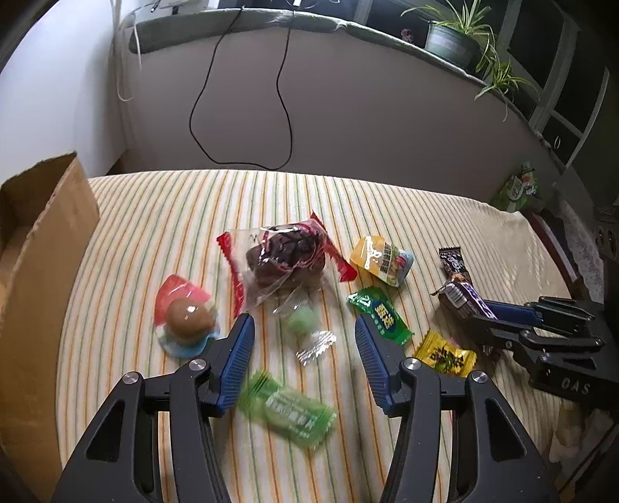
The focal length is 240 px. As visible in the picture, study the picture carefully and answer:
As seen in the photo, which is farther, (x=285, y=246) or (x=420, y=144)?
(x=420, y=144)

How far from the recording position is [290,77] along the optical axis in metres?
0.369

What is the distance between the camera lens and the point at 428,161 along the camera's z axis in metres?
0.553

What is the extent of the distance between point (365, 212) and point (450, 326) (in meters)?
0.123

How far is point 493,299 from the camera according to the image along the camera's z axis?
6.81 inches

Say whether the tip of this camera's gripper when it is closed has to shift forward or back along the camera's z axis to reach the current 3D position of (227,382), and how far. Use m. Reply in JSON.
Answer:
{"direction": "back", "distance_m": 0.060}

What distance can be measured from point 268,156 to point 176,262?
43.7 cm

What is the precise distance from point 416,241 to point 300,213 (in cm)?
10.7

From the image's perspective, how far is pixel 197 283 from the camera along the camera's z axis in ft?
0.449

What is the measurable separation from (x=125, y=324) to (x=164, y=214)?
0.092m

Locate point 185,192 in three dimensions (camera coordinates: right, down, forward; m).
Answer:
(-0.103, -0.055, 0.180)

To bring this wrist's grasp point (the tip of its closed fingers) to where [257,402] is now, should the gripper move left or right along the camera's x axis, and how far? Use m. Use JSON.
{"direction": "left", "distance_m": 0.024}

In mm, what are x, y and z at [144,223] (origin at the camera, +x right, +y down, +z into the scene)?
(-126, -26, 154)

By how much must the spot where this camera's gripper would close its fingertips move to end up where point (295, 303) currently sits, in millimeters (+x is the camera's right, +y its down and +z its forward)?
(-6, -7, 9)

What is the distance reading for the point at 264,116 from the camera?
0.431m

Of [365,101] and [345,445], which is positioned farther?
[365,101]

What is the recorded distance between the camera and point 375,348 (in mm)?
85

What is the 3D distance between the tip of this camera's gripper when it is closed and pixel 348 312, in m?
0.031

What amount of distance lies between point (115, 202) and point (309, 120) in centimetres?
42.3

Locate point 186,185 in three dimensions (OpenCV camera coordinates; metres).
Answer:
(-0.106, -0.063, 0.186)

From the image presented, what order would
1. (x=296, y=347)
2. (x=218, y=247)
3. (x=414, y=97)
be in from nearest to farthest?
(x=296, y=347) → (x=218, y=247) → (x=414, y=97)

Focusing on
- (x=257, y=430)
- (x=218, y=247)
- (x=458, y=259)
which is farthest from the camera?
(x=458, y=259)

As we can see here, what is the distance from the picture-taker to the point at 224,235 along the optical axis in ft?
0.461

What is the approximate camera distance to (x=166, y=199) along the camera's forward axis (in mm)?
172

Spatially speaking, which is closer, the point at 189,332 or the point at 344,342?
the point at 189,332

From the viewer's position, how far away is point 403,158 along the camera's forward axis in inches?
21.51

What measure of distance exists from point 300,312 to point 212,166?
0.481 metres
